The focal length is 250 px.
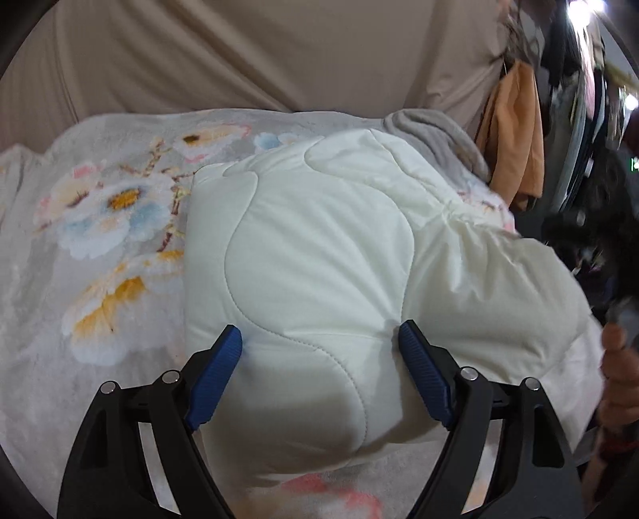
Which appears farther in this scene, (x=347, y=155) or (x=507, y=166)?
(x=507, y=166)

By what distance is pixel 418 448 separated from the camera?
14.3 centimetres

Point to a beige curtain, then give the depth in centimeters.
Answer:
[260,52], 40.8 centimeters

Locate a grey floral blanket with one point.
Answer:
[100, 223]

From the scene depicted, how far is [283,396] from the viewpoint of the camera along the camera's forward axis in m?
0.099

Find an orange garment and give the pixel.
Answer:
(515, 132)

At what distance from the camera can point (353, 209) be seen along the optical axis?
147 mm

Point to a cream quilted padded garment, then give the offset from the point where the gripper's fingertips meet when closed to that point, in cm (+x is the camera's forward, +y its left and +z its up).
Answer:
(319,255), offset (0.2, -0.1, 3.7)

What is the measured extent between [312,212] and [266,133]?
402 mm

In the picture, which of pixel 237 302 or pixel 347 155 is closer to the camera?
pixel 237 302

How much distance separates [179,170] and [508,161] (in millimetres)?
851

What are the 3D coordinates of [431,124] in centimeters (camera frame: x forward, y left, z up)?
(56.9, -31.9, 38.1)

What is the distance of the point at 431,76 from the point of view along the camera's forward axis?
0.510m

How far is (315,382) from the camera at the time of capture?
0.330 feet

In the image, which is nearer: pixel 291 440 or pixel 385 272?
pixel 291 440

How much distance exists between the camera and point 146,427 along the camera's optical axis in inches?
4.54

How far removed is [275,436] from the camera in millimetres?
93

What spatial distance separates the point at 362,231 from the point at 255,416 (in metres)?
0.115

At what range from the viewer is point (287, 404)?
3.84 inches

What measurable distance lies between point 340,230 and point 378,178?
5.5 cm

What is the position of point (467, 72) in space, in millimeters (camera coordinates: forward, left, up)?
(502, -475, 595)
